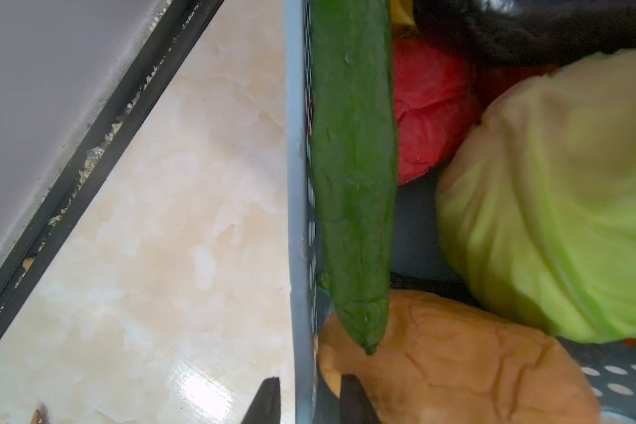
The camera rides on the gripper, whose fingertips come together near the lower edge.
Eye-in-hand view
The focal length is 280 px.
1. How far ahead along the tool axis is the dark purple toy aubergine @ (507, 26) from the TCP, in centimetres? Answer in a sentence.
The approach depth from the fingertips to the dark purple toy aubergine @ (507, 26) is about 4.5 cm.
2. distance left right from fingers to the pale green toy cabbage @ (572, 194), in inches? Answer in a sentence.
Relative to the jaws, the side-to-side position of the pale green toy cabbage @ (572, 194) is 2.9 in right.
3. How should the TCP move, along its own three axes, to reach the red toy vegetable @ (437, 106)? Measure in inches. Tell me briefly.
Go 2.1 in right, 3.1 in up and 2.4 in forward.
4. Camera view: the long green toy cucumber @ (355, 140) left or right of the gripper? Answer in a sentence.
Compared with the jaws, the long green toy cucumber @ (355, 140) is off to the right.
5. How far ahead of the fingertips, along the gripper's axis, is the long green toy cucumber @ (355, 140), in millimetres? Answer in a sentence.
Along where the gripper points, the separation between its tips and the long green toy cucumber @ (355, 140) is 21 mm.
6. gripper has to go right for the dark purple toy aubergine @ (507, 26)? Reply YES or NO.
YES
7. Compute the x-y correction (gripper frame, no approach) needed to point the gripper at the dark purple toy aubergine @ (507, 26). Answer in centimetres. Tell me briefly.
You'd move 6.5 cm right and 10.2 cm up.
